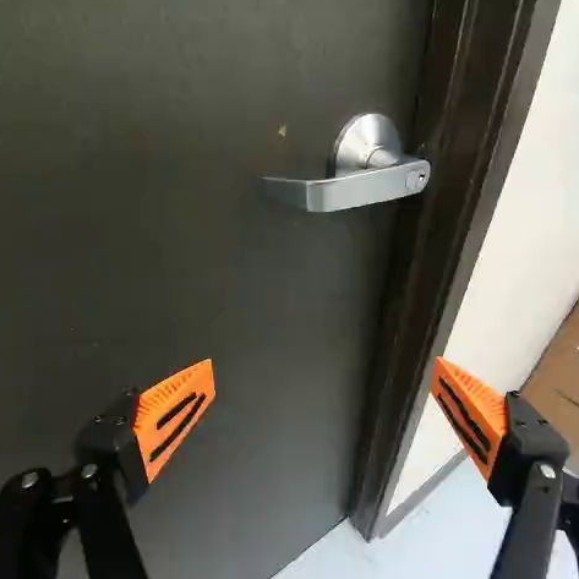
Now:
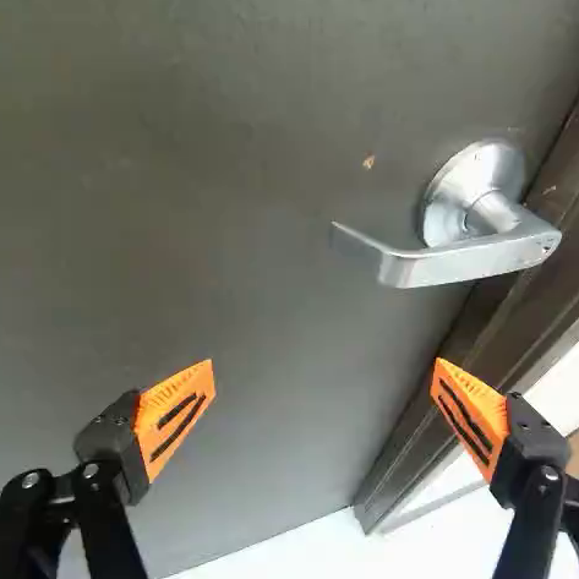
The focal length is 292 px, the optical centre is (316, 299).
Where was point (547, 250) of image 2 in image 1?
[423, 178]
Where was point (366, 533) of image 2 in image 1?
[366, 541]
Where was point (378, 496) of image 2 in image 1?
[367, 497]
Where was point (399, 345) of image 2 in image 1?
[346, 308]
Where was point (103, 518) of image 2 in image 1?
on the gripper
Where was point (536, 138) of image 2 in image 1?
[401, 111]
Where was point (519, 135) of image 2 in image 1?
[385, 107]
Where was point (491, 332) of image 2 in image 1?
[414, 276]
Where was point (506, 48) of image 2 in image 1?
[359, 43]
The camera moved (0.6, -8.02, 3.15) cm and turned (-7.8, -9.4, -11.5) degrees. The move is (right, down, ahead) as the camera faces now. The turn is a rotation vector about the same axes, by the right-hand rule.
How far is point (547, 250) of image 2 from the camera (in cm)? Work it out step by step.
Match in image 1: (423, 178)
Lens distortion: small
Without the rotation = (423, 178) rotated by (7.8, 9.4, 11.5) degrees = (522, 149)
Disparity in y = 149 − 250 = -101 px
Pixels from centre = 149 − 299 = -150 px
Depth = (focal length × move down − pixels from centre × move ahead) / disparity = (292 × (-8.02) − (-150) × 3.15) / (-101) = (-2341.84 − (-472.5)) / (-101) = -1869.34 / (-101) = 18.5 cm
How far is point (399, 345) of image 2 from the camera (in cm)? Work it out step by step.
Match in image 1: (346, 308)
Lens distortion: small
Without the rotation = (346, 308) rotated by (7.8, 9.4, 11.5) degrees = (397, 279)
Disparity in y = 279 − 345 = -66 px
Pixels from centre = 279 − 299 = -20 px
Depth = (focal length × move down − pixels from centre × move ahead) / disparity = (292 × (-8.02) − (-20) × 3.15) / (-66) = (-2341.84 − (-63)) / (-66) = -2278.84 / (-66) = 34.5 cm
